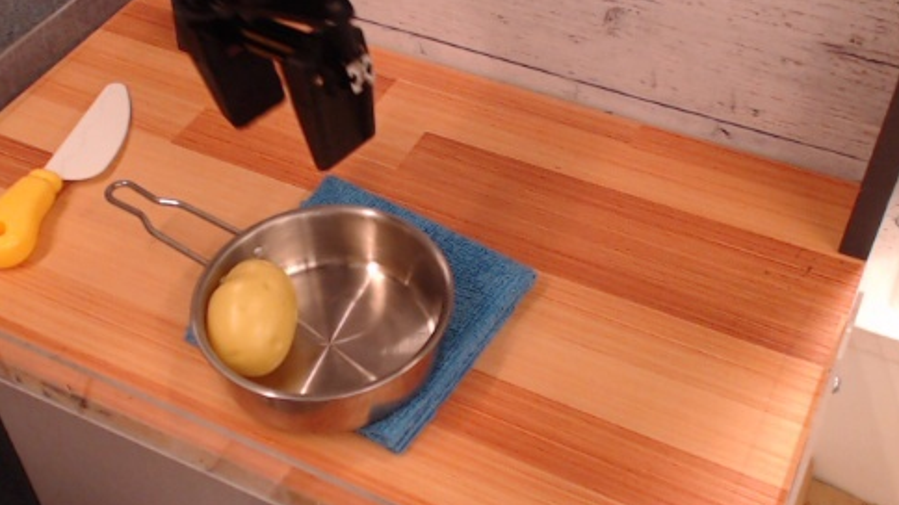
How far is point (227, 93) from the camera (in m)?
0.446
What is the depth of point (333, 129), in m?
0.402
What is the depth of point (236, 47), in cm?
44.3
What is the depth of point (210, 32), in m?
0.430
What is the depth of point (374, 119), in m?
0.417
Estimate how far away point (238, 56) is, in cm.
44.3
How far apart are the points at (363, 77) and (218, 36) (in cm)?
7.7
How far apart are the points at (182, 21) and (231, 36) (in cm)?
1.9
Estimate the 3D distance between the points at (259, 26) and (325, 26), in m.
0.036
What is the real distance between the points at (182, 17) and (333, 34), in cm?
7.9
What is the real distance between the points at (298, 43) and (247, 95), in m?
0.066
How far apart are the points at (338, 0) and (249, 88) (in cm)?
9.1
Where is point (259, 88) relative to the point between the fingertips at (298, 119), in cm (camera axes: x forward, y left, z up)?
1.5, 1.7, 1.5
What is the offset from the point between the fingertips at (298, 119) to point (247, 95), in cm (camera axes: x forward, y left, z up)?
1.3, 2.1, 1.1
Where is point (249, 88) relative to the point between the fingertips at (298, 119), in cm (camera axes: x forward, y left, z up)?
1.2, 2.1, 1.4
